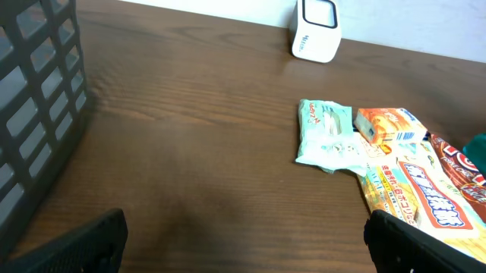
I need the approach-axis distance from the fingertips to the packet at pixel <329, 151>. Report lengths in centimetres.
18.5 centimetres.

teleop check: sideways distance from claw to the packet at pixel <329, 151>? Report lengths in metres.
0.102 metres right.

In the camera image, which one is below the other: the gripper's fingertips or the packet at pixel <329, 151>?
The gripper's fingertips.

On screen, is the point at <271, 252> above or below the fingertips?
Below.

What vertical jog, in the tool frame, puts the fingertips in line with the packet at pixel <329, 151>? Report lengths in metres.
0.071 metres down.

